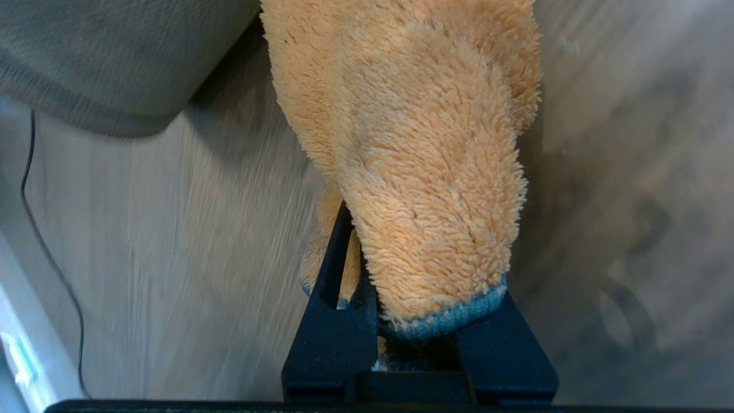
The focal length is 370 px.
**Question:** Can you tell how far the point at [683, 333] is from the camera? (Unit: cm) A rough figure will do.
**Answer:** 14 centimetres.

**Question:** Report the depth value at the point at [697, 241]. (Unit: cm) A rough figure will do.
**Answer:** 14 centimetres.

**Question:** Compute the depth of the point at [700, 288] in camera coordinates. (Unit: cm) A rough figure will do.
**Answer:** 14 centimetres.

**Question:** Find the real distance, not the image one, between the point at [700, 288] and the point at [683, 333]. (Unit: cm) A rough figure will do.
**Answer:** 2 centimetres.

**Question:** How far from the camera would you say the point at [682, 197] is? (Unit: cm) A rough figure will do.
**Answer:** 13 centimetres.

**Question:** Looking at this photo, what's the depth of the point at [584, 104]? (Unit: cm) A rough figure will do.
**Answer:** 15 centimetres.

